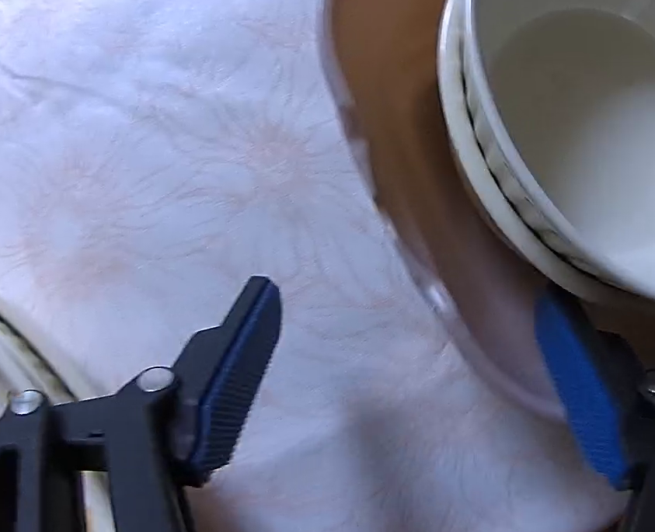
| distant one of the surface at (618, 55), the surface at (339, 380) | The surface at (339, 380) |
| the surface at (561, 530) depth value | 6.0 inches |
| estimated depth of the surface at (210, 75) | 6.4 inches |
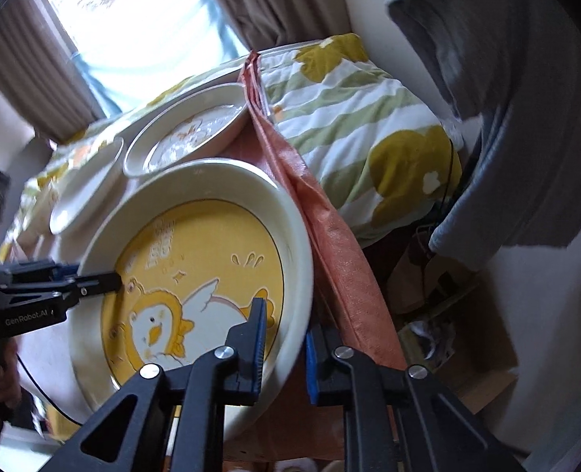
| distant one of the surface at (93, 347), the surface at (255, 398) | The surface at (93, 347) |
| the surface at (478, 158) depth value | 12.2 inches |
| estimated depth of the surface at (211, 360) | 2.8 inches |
